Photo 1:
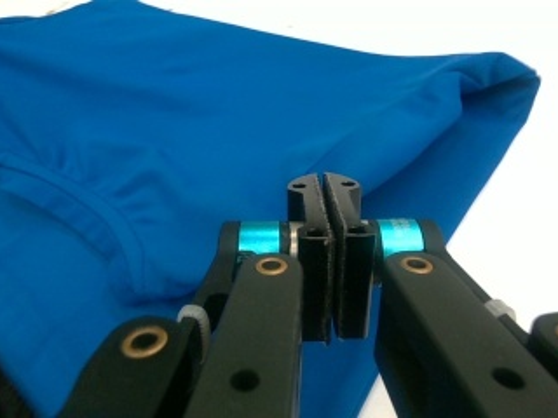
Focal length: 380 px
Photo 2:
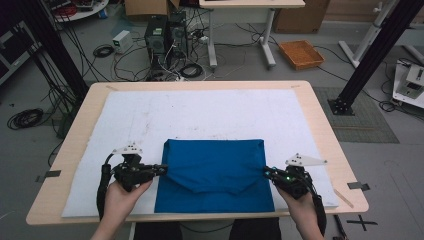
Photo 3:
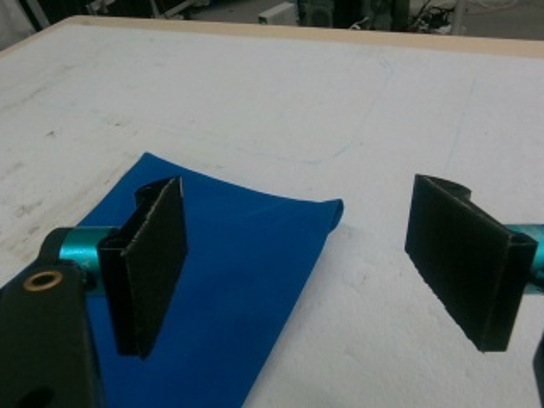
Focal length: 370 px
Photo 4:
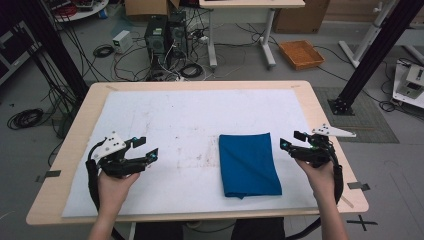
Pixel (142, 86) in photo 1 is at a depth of 10.3 inches.
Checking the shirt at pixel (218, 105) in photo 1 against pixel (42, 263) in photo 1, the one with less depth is pixel (42, 263) in photo 1.
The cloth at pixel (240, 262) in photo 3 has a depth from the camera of 8.8 inches.
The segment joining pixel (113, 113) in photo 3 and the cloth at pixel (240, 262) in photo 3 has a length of 10.1 inches.
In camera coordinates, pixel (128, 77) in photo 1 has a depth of 10.4 inches.
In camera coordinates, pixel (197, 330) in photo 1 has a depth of 2.5 inches.
